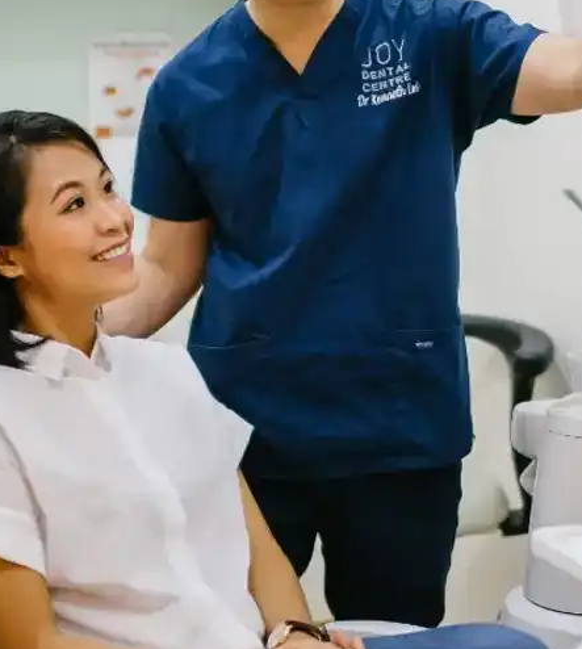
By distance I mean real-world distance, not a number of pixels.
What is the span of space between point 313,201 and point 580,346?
1.07m

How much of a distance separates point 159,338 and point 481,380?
24.9 inches

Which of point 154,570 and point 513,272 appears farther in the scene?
point 513,272

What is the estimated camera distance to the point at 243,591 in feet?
5.24

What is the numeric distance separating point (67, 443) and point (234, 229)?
0.34 m

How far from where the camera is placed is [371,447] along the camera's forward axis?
171 cm

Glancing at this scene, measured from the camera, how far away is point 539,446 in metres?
2.02

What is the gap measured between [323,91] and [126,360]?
1.24 feet

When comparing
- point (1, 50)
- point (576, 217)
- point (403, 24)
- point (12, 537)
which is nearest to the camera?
point (12, 537)

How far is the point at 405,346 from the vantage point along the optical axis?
5.56 ft

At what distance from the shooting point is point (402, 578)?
1748 mm

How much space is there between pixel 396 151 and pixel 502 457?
4.21 feet

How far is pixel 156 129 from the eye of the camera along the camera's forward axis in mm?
1760

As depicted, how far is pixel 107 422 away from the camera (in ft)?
5.13

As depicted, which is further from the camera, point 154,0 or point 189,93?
point 154,0

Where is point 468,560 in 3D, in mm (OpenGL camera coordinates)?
(306, -406, -2605)

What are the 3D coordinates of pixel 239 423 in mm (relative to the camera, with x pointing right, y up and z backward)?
(-58, -111, -1674)

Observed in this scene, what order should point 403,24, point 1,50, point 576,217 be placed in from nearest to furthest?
point 403,24
point 576,217
point 1,50

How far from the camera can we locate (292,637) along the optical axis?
1518mm

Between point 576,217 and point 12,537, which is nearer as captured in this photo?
point 12,537

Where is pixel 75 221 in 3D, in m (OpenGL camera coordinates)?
(-0.22, 0.11, -1.54)

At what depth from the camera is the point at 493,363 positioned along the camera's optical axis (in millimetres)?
2904

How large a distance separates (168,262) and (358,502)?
368 mm
